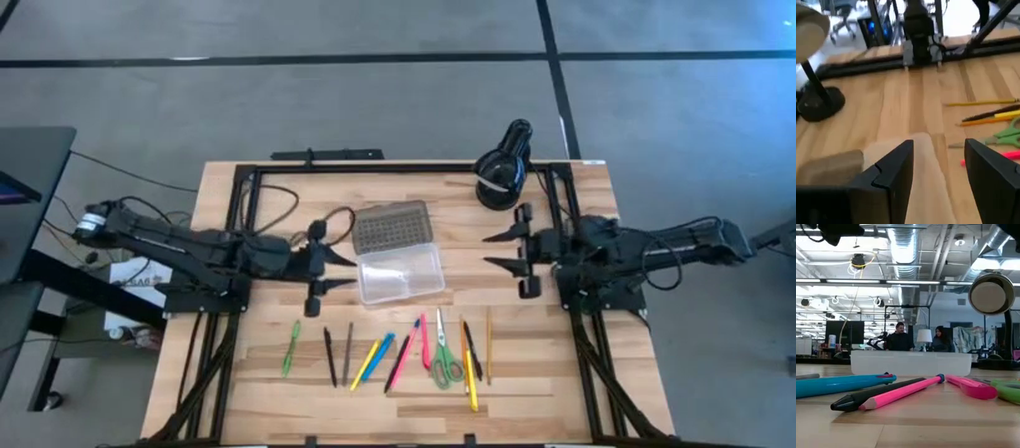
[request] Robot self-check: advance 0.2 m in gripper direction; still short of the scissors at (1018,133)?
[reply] Yes
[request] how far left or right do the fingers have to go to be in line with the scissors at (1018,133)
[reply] Right by 0.184 m
